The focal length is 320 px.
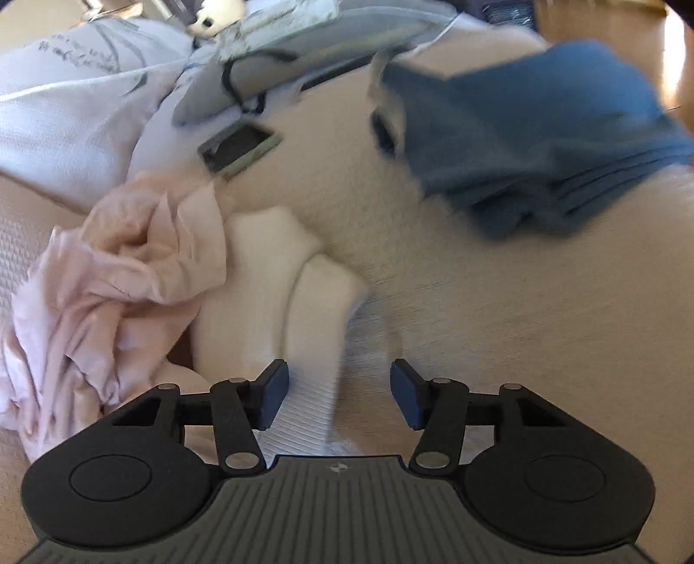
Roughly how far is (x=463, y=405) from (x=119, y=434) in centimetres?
9.6

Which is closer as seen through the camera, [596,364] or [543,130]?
[596,364]

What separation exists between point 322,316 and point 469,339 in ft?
0.251

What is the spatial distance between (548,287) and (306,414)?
0.474ft

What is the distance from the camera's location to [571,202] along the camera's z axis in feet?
0.498

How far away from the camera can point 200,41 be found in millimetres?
1005

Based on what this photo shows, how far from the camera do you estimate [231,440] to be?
7.1 cm

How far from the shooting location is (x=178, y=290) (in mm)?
173

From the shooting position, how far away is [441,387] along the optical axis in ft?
0.327

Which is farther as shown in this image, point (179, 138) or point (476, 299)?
point (179, 138)

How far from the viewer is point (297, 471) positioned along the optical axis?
0.060 m

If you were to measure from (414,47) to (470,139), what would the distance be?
0.870 ft

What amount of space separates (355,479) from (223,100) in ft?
1.648

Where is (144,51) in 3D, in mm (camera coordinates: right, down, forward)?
(-686, -835, 714)

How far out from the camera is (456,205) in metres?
0.152

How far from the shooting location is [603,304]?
0.132 m

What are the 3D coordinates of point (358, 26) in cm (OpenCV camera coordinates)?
(2.2, -36.5, 32.8)

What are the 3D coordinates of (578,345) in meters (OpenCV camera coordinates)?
(0.120, 0.026, 0.130)

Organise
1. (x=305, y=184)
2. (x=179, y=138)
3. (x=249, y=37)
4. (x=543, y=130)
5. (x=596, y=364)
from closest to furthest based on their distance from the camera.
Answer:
(x=596, y=364) < (x=543, y=130) < (x=305, y=184) < (x=249, y=37) < (x=179, y=138)

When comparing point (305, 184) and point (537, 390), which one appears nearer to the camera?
point (537, 390)

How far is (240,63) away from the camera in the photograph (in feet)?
1.204

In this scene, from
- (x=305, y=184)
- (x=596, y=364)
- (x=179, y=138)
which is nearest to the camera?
(x=596, y=364)

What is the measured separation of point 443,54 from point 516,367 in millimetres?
354
